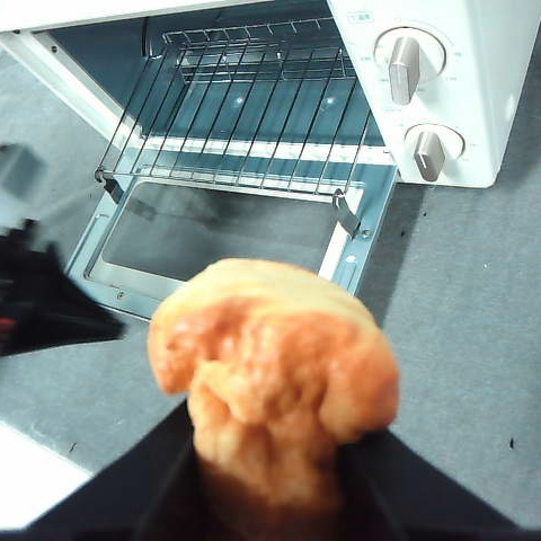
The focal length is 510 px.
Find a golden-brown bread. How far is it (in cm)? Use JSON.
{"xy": [285, 365], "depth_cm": 7.8}
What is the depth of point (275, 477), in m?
0.08
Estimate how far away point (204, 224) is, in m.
0.49
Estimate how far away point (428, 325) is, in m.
0.35
